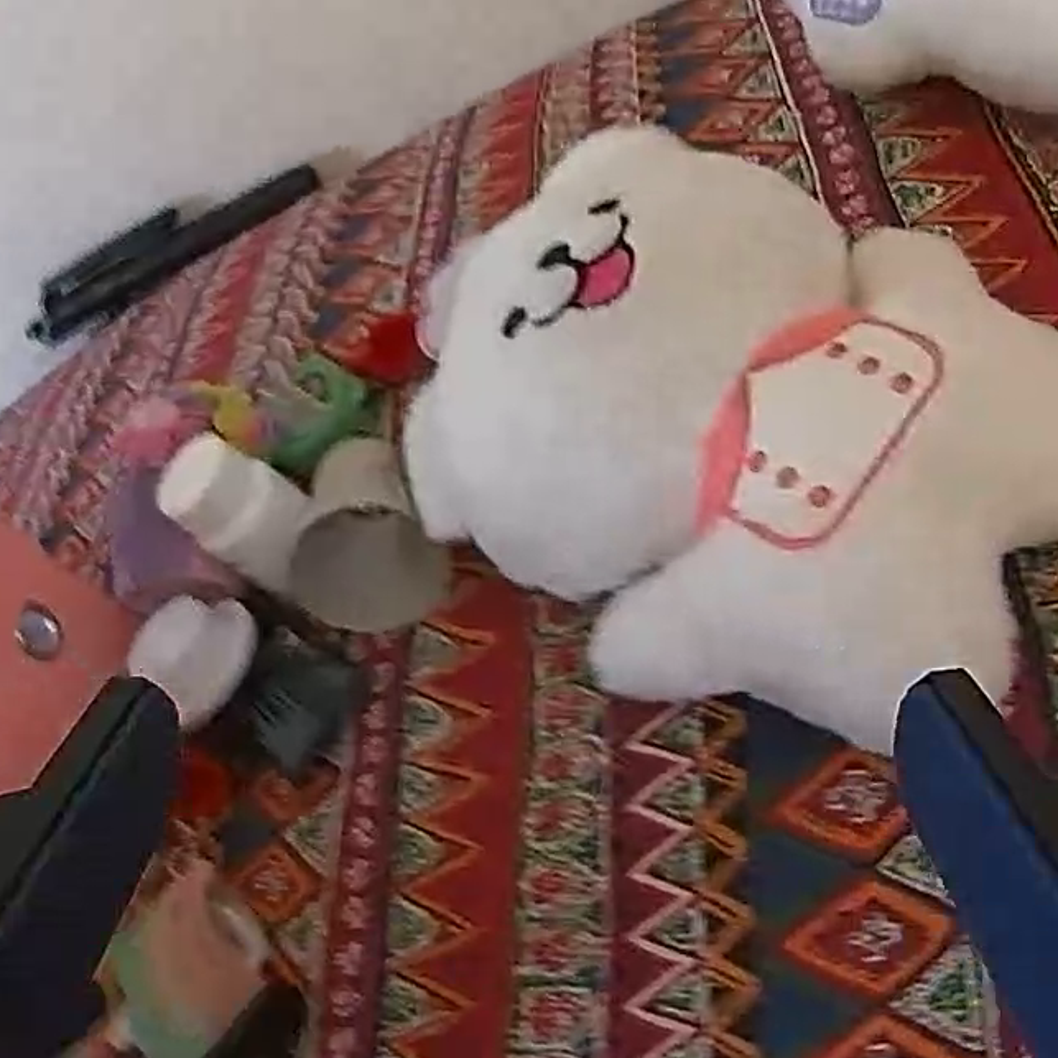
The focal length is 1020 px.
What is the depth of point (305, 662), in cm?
38.7
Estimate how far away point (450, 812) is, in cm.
31.3
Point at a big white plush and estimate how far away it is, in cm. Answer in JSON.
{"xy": [729, 417], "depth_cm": 26.3}
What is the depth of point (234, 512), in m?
0.378
